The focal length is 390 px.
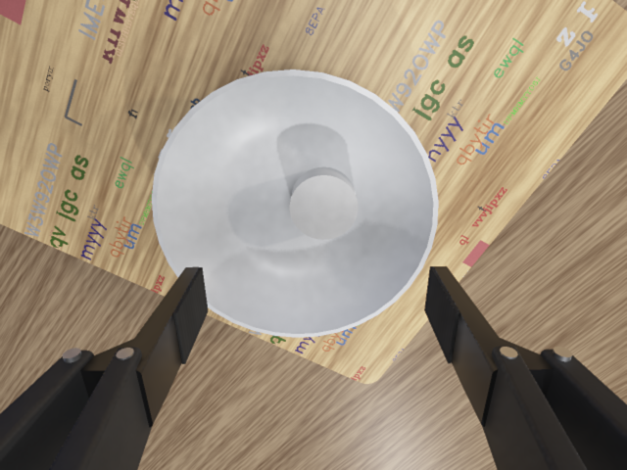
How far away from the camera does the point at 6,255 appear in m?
0.300

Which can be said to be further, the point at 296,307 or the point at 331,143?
the point at 296,307

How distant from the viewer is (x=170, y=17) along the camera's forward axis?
0.761 ft

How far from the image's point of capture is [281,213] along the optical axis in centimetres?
27.8

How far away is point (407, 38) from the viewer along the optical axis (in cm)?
23.5

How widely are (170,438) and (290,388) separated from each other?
0.441ft

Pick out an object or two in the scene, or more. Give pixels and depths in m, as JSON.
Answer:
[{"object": "bowl", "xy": [251, 185], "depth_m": 0.269}]

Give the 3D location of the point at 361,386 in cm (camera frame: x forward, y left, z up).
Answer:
(34.9, -4.3, -13.4)

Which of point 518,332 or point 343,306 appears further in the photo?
point 518,332

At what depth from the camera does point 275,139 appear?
0.841 feet

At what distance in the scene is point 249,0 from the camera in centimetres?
22.8

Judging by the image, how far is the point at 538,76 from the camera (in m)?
0.242

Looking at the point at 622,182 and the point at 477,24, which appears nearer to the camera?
the point at 477,24

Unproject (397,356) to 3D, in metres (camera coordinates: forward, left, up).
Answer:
(0.334, -0.071, -0.103)

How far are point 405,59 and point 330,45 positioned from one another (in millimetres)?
46

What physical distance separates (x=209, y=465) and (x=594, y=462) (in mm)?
388

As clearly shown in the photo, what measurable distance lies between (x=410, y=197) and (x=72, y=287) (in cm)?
26.8

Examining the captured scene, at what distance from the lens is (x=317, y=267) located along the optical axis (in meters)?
0.294
